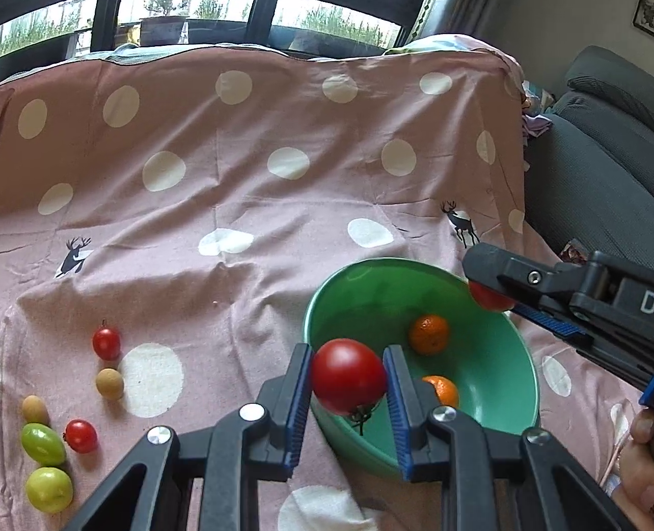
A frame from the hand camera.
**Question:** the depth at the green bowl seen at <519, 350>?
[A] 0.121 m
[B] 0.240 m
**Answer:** [B]

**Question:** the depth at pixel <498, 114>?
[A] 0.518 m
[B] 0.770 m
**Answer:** [A]

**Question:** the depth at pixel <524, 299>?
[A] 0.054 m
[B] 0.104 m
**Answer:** [B]

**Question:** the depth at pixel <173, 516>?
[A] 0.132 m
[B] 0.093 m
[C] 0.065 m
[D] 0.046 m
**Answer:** [D]

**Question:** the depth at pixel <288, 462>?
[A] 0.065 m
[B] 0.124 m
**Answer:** [A]

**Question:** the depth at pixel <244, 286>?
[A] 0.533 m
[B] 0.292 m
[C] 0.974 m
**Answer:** [B]

